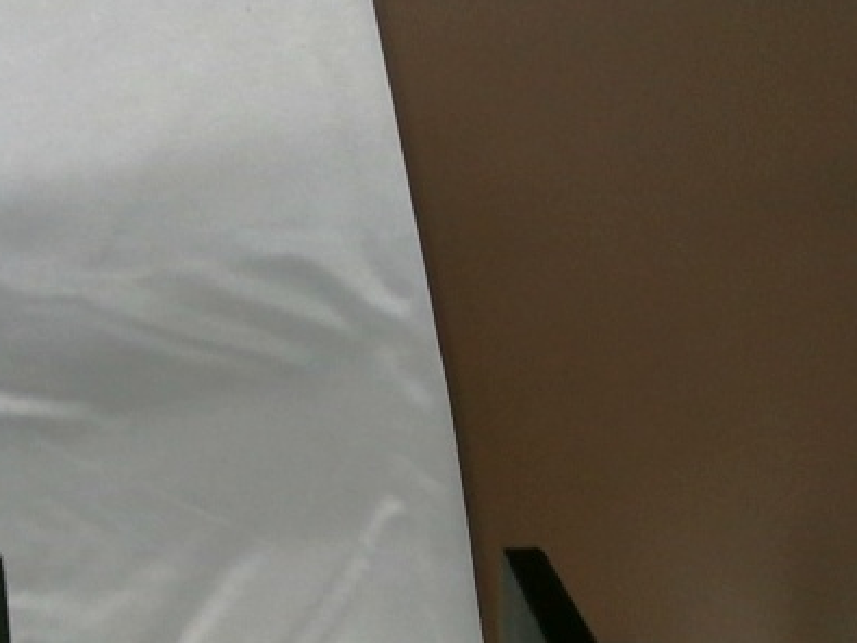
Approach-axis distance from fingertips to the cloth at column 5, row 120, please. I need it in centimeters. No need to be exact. 31
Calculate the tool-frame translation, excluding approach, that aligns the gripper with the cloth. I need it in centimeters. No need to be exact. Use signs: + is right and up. [-15, +10]
